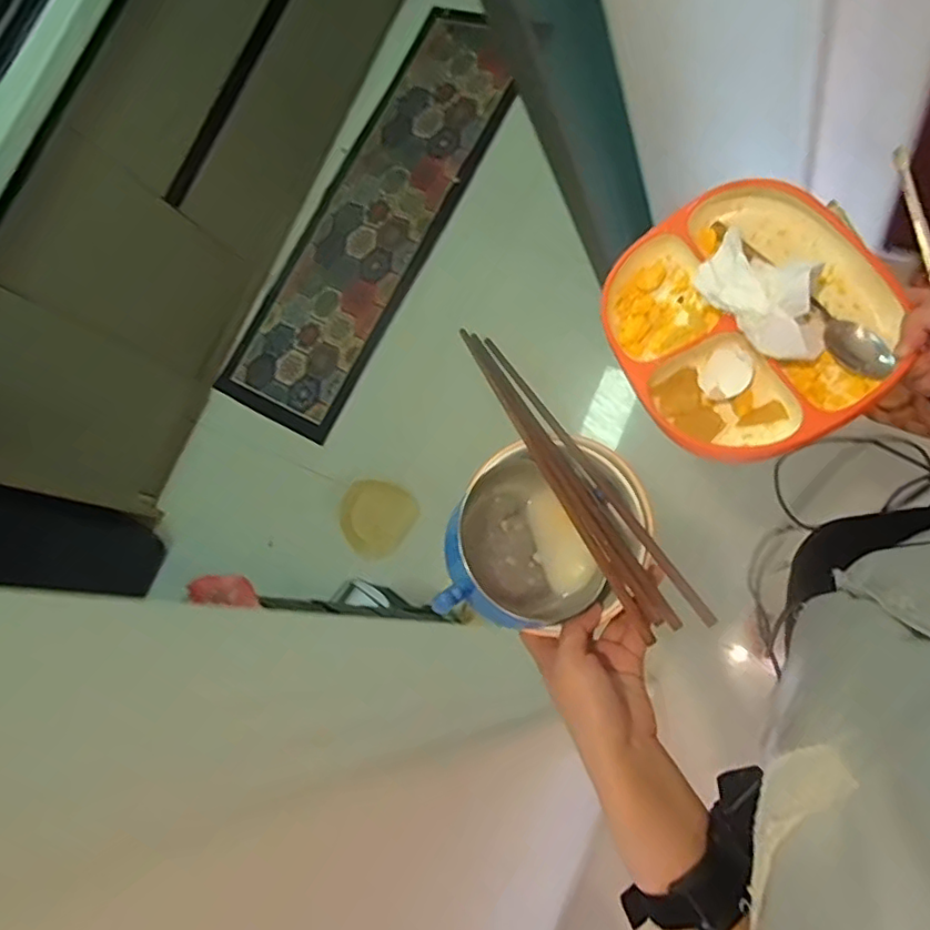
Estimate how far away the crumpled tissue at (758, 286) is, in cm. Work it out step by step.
Opposite edges: (692, 280), (823, 338)
True size ≈ 10.1 cm
Size in the image = sqrt((823 - 692)^2 + (338 - 280)^2) = 143 px
Focal length ≈ 650 px
Distance = focal length * true size / size in the image = 650 * 10.1 / 143 = 45.9 cm
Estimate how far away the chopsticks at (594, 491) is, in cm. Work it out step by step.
Opposite edges: (478, 336), (707, 626)
True size ≈ 25.2 cm
Size in the image = sqrt((707 - 478)^2 + (626 - 336)^2) = 370 px
Distance = focal length * true size / size in the image = 650 * 25.2 / 370 = 44.3 cm
